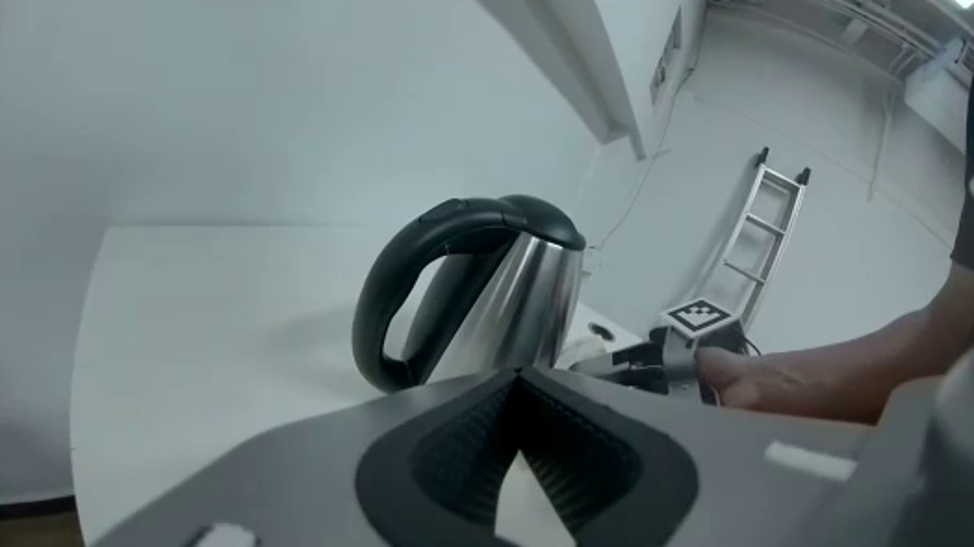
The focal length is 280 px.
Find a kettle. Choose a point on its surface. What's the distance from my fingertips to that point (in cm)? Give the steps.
Where the fingertips would meet: at (544, 366), depth ≈ 11.0 cm
Kettle: at (479, 293), depth ≈ 20.5 cm
Forward = object depth - fingertip depth = 20.5 - 11.0 = 9.5 cm
Right of the fingertips ≈ -4.2 cm
Down from the fingertips ≈ -1.2 cm
Total distance = sqrt(forward^2 + right^2 + down^2) = sqrt(9.5^2 + (-4.2)^2 + (-1.2)^2) = 10.5 cm
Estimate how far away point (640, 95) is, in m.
1.122
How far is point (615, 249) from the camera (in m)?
2.023
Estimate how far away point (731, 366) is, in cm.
19.7
